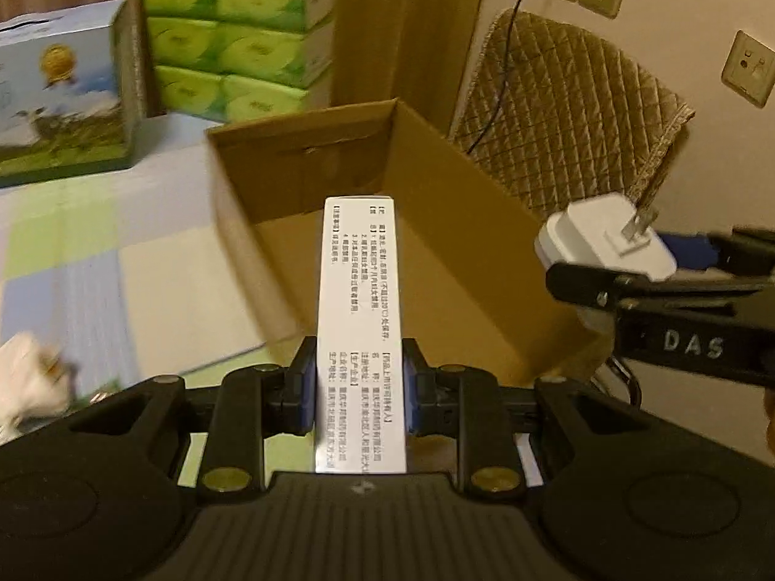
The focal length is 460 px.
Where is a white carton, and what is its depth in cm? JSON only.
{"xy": [359, 327], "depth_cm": 14.1}
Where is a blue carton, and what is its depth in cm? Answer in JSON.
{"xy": [29, 98], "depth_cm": 42.7}
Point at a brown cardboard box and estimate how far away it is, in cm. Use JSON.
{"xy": [478, 304], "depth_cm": 44.9}
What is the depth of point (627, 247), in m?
0.199
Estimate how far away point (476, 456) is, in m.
0.067
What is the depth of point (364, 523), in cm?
5.2
